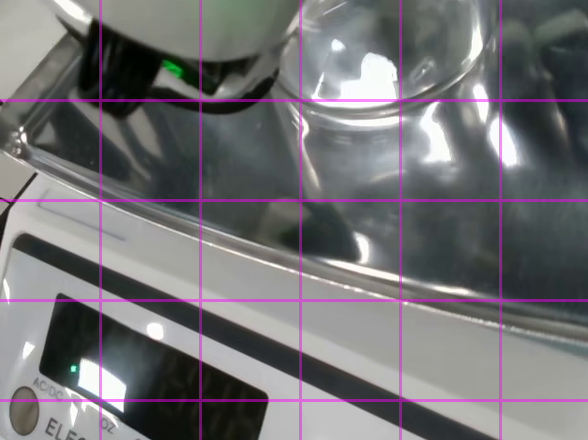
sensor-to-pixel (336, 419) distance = 132 millimeters
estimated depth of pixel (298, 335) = 140 millimeters
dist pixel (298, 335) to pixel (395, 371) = 24 millimeters
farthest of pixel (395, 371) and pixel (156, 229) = pixel (156, 229)
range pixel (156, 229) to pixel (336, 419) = 74 millimeters
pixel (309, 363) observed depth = 137 millimeters
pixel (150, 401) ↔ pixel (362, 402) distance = 59 millimeters
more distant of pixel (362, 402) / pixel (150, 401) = pixel (150, 401)
